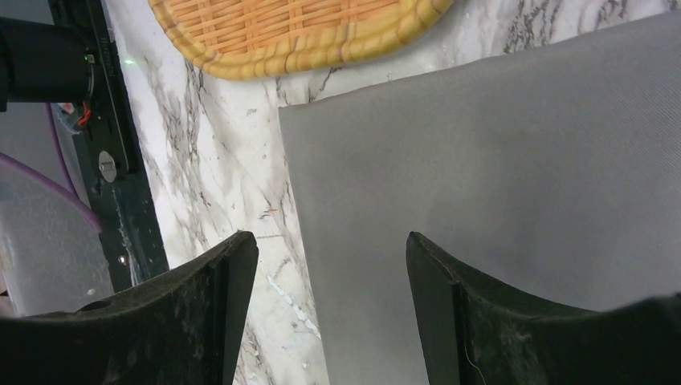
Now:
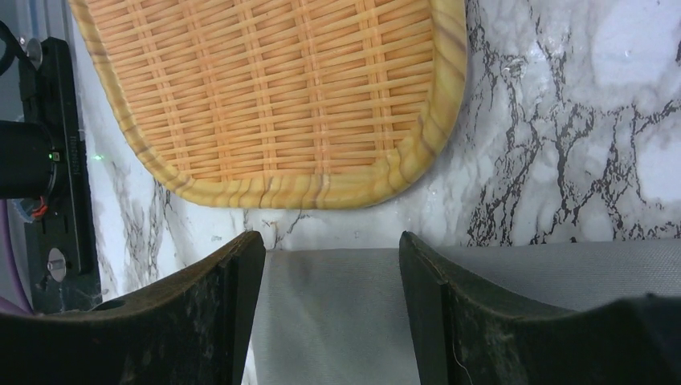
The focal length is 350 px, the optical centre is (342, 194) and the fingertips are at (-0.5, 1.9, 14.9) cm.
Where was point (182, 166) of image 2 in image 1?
[209, 41]
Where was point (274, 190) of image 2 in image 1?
[300, 49]
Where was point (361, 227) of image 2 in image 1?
[394, 68]
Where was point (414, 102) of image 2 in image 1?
out of view
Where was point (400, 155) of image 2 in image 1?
out of view
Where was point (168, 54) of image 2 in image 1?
out of view
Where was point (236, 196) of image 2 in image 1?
[261, 62]
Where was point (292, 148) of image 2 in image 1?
[318, 2]
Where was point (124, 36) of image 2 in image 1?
out of view
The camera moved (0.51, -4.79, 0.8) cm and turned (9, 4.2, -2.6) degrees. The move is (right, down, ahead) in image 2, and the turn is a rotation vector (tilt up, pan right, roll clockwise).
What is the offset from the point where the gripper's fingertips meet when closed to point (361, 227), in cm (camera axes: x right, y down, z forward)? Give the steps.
Same point in image 1: (394, 68)
Lens distortion: small
With the camera's turn undone = (394, 68) rotated by (-9, -4.2, 2.6) degrees = (371, 130)
Parallax in y = 130 - 227 = -97 px
Pixels from centre = 130 - 194 = -64 px
Depth = (focal length * move down - pixels from centre * move ahead) / parallax = (350 * (-4.79) - (-64) * 0.8) / (-97) = (-1676.5 - (-51.2)) / (-97) = -1625.3 / (-97) = 16.8 cm
Right of the camera = (x - centre x) * depth / focal length = (361 - 342) * 16.8 / 350 = 0.9 cm
Down from the camera = (y - centre y) * depth / focal length = (227 - 194) * 16.8 / 350 = 1.6 cm
From the fingertips = (right, down, depth) - fingertips = (0.9, 1.6, 16.8) - (-0.5, 1.9, 14.9) = (1.4, -0.3, 1.9) cm
Between the fingers? maybe
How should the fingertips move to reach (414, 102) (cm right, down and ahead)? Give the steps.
Same point in image 1: out of view, so can't triangulate
Estimated depth ≈ 13.9 cm
Right of the camera = (x - centre x) * depth / focal length = (414 - 342) * 13.9 / 350 = 2.9 cm
Down from the camera = (y - centre y) * depth / focal length = (102 - 194) * 13.9 / 350 = -3.7 cm
From the fingertips = (right, down, depth) - fingertips = (2.9, -3.7, 13.9) - (-0.5, 1.9, 14.9) = (3.4, -5.6, -1.0) cm
Between the fingers? no
